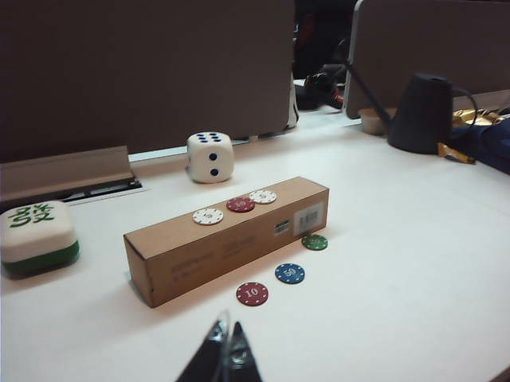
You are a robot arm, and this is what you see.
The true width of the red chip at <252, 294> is 37 millimetres.
